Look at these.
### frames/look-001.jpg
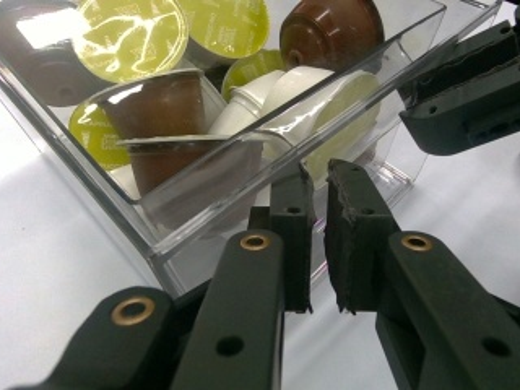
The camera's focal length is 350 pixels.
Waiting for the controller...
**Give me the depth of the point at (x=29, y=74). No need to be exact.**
6 inches

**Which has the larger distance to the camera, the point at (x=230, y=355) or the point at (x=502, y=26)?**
the point at (x=502, y=26)

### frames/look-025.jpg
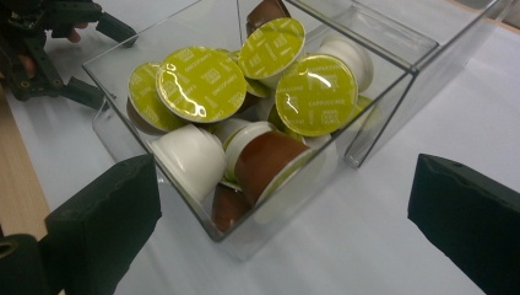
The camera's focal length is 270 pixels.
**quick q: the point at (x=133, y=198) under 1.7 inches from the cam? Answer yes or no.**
no

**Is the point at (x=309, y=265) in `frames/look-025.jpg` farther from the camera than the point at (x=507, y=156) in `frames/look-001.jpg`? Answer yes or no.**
no

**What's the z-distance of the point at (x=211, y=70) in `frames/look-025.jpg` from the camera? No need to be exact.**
6 inches

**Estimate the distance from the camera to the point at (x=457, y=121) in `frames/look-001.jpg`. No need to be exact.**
4 inches

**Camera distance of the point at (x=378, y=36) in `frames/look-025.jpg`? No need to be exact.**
12 inches

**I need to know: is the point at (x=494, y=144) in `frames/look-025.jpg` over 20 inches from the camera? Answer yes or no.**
no

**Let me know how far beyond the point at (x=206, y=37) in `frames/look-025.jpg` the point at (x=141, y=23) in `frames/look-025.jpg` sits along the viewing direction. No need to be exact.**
5 inches

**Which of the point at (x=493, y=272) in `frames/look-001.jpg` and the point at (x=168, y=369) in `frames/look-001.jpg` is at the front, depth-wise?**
the point at (x=168, y=369) in `frames/look-001.jpg`

